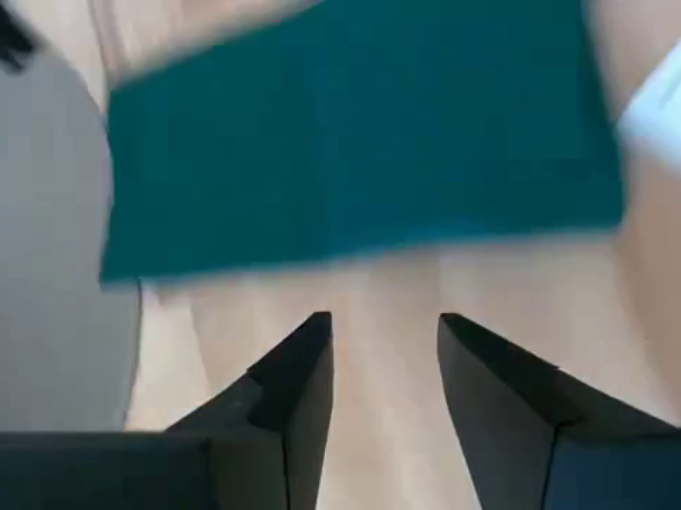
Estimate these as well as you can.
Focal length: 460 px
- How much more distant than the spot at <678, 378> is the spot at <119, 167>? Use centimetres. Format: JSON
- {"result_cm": 10.8}
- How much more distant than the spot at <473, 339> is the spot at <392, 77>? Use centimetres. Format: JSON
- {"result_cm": 10.2}
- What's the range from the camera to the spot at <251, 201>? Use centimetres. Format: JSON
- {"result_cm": 22.0}
